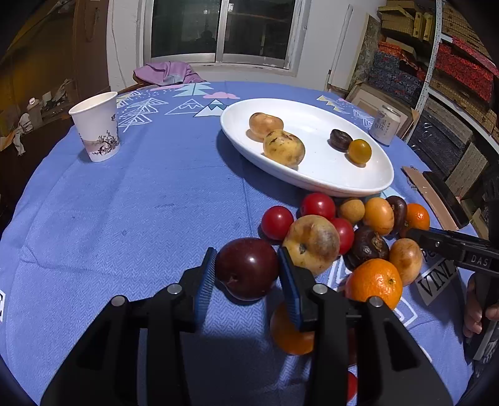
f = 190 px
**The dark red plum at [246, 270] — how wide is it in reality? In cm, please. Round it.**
4

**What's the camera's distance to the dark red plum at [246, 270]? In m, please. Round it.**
0.10

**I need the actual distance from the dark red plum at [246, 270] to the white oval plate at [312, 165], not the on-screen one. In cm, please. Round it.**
17

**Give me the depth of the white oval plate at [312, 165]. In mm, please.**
227

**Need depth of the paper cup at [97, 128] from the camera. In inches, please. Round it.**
7

